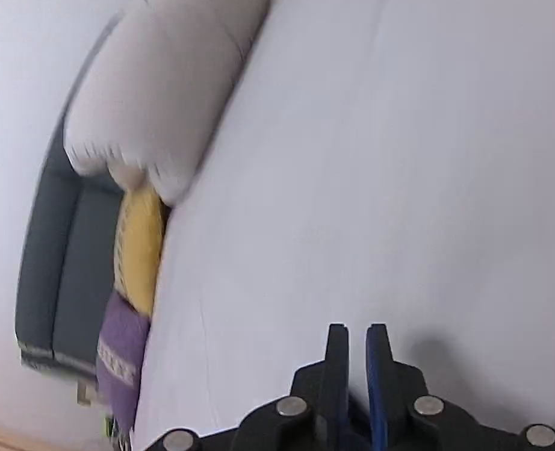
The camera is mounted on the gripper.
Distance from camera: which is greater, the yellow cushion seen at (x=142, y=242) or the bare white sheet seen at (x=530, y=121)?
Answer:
The yellow cushion
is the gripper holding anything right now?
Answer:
no, nothing visible
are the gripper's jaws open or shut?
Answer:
nearly closed, with a small gap
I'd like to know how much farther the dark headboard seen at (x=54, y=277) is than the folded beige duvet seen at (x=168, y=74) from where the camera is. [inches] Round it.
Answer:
37 inches
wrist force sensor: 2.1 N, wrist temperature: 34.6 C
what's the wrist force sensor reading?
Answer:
2.1 N
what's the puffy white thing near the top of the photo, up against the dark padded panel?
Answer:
it looks like a white pillow.
